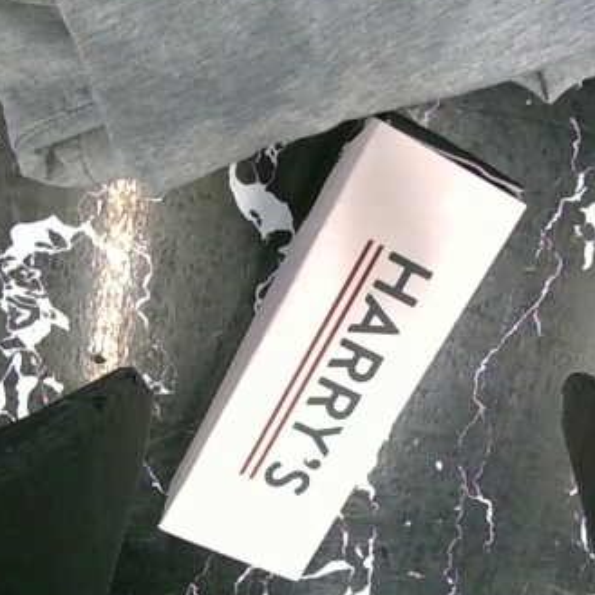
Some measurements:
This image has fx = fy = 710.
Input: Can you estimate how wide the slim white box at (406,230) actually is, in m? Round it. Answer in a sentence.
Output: The real-world width of the slim white box at (406,230) is close to 0.06 meters.
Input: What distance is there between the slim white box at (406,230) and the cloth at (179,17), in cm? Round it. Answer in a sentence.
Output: Between the slim white box at (406,230) and the cloth at (179,17), the distance is 10 centimeters.
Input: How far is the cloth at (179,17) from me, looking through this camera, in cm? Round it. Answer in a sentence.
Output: The range from the camera to the cloth at (179,17) is 22 centimeters.
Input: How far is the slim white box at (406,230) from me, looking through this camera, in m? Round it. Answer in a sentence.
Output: The slim white box at (406,230) is at a depth of 0.23 meters.
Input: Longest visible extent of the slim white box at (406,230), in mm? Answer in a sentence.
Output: The actual length of the slim white box at (406,230) is close to 166 millimeters.
